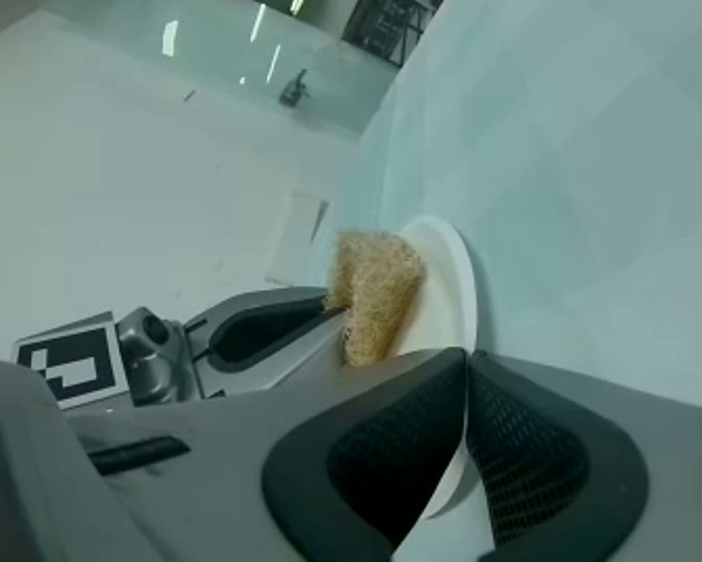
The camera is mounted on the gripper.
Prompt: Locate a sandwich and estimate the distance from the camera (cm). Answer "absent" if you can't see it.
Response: absent

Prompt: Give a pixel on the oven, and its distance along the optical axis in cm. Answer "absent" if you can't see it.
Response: absent

